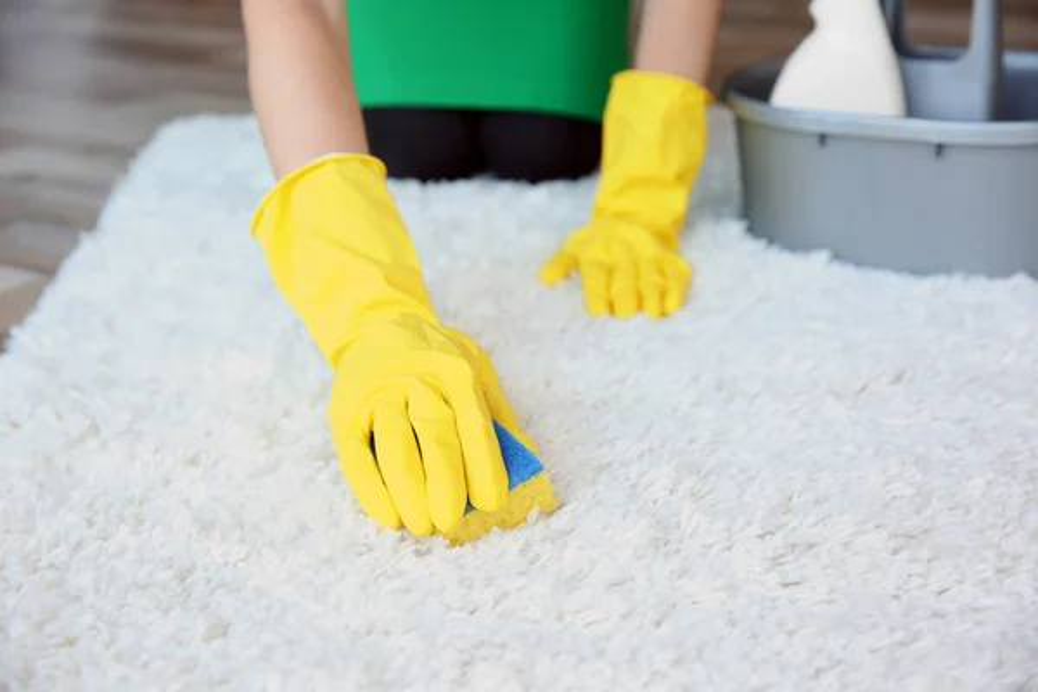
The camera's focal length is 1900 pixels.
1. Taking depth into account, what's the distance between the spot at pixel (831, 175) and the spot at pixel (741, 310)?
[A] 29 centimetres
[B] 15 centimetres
[B] 15 centimetres
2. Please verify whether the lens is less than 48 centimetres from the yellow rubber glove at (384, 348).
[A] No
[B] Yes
[A] No
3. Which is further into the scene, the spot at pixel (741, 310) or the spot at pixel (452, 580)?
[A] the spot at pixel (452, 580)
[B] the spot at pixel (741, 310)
[B] the spot at pixel (741, 310)
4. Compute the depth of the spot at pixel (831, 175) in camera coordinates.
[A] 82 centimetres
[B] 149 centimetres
[B] 149 centimetres
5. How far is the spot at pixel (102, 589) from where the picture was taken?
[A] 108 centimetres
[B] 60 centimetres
[A] 108 centimetres
